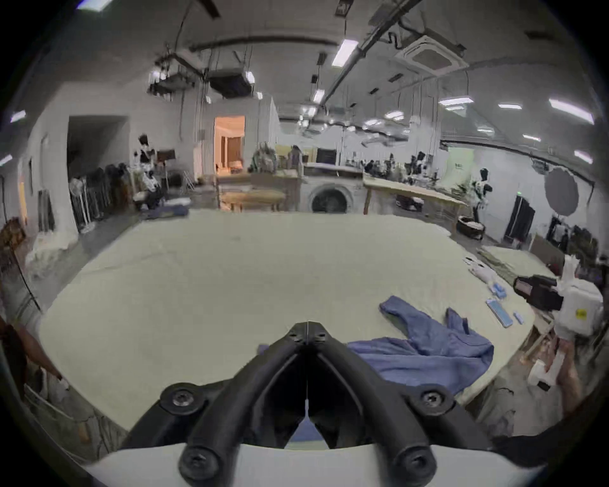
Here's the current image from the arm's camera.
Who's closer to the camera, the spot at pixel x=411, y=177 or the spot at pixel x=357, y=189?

the spot at pixel x=357, y=189

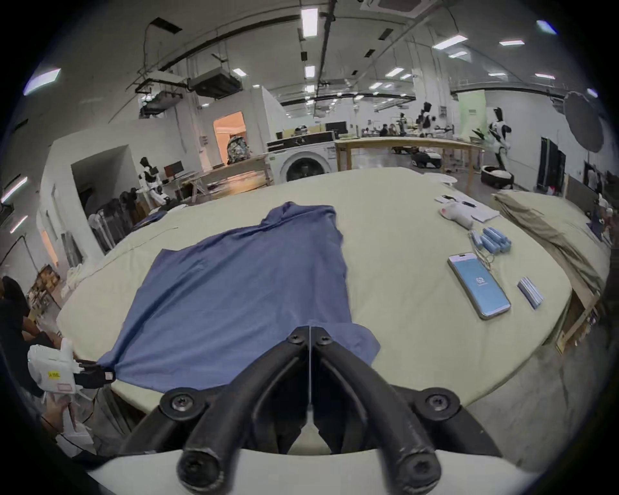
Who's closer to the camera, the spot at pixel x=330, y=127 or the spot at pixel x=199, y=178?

the spot at pixel x=199, y=178

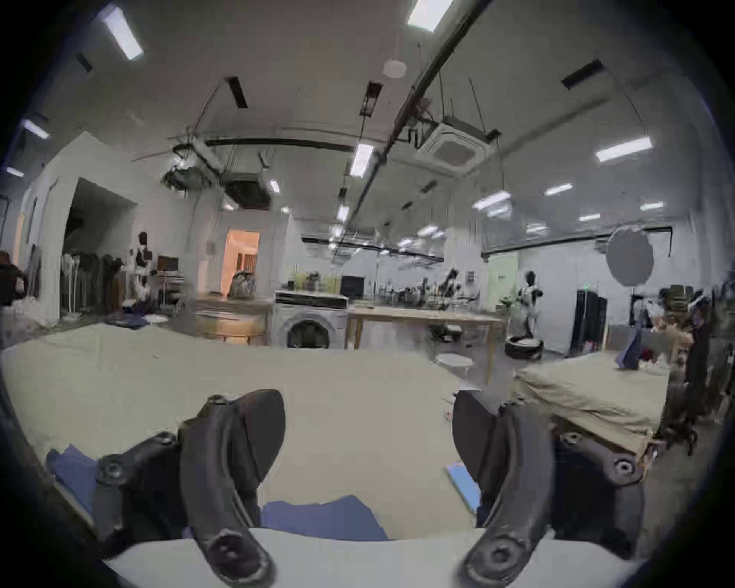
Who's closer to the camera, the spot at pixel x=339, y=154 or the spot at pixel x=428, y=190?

the spot at pixel x=339, y=154

